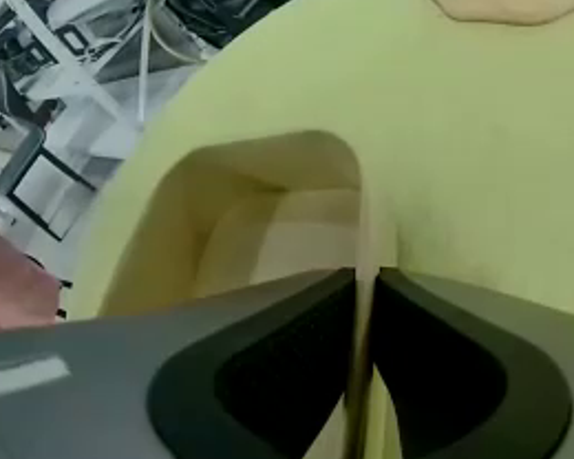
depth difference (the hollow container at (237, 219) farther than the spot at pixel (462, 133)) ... 3.4 cm
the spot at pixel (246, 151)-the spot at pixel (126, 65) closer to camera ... the spot at pixel (246, 151)
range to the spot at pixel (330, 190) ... 16.6 cm
